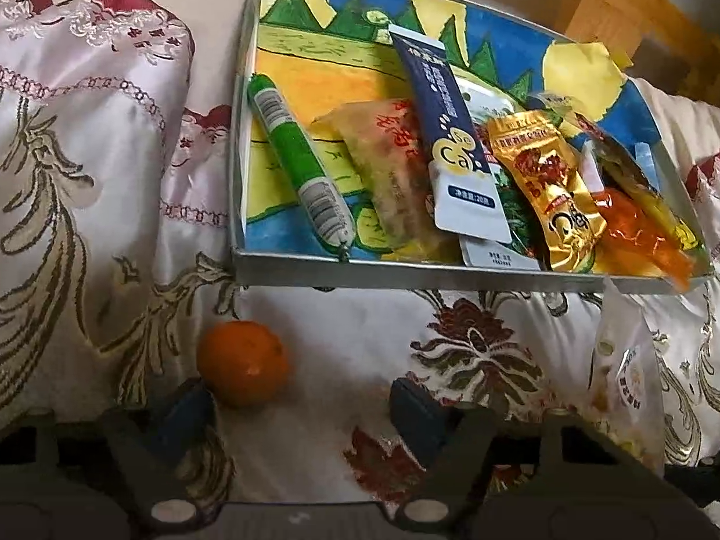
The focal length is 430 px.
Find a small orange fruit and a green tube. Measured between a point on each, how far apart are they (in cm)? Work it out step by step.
Small orange fruit: pixel (244, 364), depth ≈ 15.6 cm
Green tube: pixel (318, 194), depth ≈ 17.8 cm
Offset across the image ≈ 7.3 cm
Depth offset = 17.8 − 15.6 = 2.2 cm
Distance = √(offset across the image² + depth offset²) = √(7.3² + 2.2²) = 7.6 cm
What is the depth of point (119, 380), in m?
0.130
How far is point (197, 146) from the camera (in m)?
0.229
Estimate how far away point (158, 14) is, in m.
0.193
